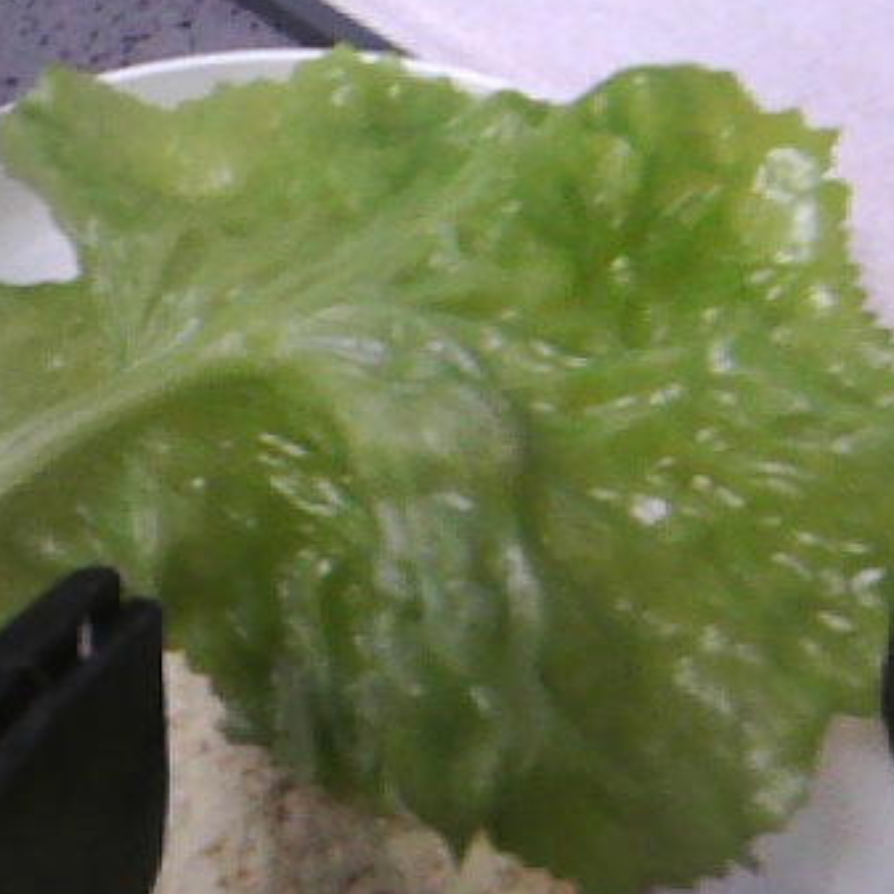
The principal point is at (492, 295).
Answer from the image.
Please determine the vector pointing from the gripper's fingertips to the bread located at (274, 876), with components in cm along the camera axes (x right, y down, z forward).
(-2.7, 3.3, 3.0)
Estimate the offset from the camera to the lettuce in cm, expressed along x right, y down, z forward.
(0.0, 1.4, 14.0)
